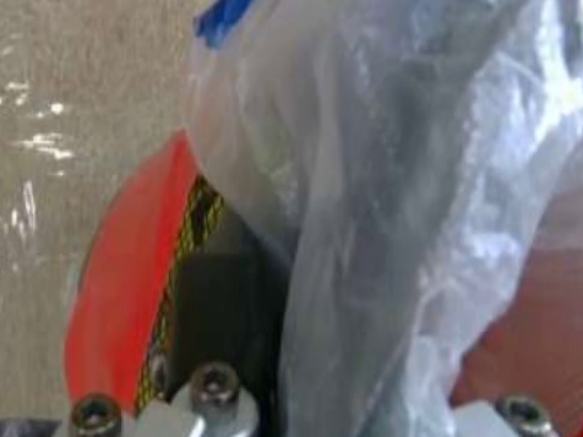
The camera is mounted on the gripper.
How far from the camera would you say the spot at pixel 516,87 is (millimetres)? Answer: Roughly 91 millimetres.
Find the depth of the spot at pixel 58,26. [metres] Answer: Estimated at 0.425 metres.
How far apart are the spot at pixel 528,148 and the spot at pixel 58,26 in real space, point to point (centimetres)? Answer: Straight line: 40.3 centimetres.
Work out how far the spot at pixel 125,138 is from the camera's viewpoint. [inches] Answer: I'd estimate 17.4 inches.
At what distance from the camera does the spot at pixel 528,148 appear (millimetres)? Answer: Estimated at 92 millimetres.
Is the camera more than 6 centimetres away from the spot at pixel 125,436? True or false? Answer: true
